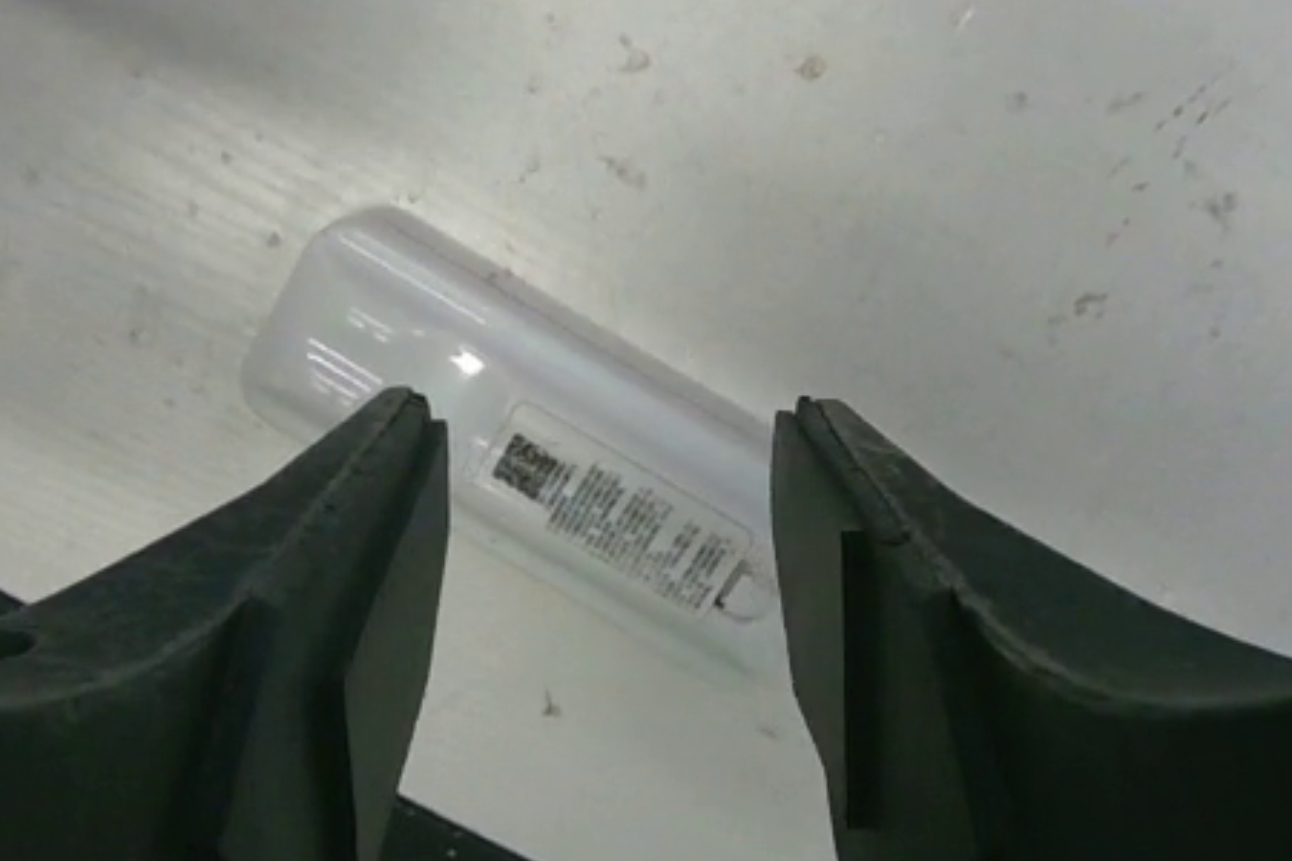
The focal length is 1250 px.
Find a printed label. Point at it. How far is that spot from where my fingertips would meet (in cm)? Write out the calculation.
Where the fingertips would meet: pixel (605, 412), depth ≈ 14.9 cm
Printed label: pixel (635, 520), depth ≈ 25.4 cm
Ahead = object depth - fingertip depth = 25.4 - 14.9 = 10.5 cm
Right of the fingertips ≈ 0.4 cm
Down from the fingertips ≈ 3.5 cm
Total distance = √(ahead² + right² + down²) = √(10.5² + 0.4² + 3.5²) = 11.1 cm
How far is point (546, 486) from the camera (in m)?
0.26
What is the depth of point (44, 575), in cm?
29.2
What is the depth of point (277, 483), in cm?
10.7
